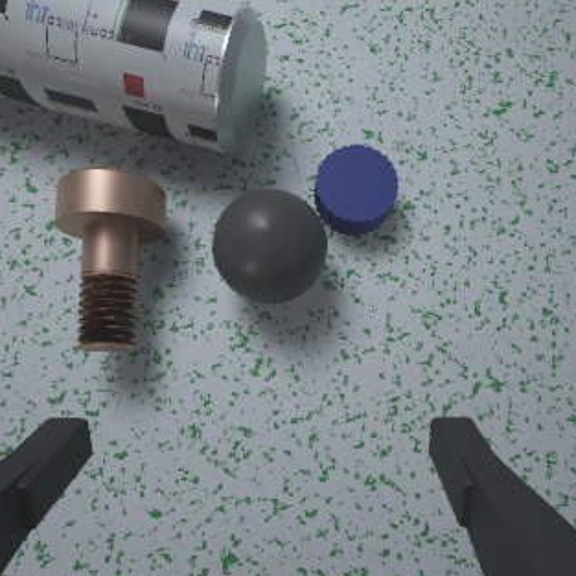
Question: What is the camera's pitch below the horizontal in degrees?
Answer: 78°

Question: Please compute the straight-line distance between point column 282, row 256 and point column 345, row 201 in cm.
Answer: 4 cm

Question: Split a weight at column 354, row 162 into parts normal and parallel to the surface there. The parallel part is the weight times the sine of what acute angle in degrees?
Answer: 0°

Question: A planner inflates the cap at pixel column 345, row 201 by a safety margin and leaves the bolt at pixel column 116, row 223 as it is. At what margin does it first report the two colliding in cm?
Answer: 6 cm

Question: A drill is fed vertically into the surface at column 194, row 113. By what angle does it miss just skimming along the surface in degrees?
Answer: 26°

